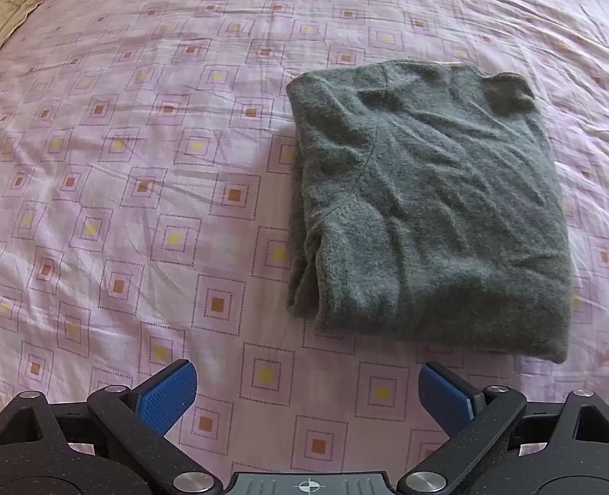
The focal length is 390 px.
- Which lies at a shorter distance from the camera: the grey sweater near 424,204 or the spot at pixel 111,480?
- The spot at pixel 111,480
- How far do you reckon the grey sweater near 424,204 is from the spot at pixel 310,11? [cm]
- About 28.1 cm
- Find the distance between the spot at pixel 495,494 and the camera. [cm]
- About 5.1 cm
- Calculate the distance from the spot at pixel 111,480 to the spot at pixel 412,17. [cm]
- About 46.6 cm
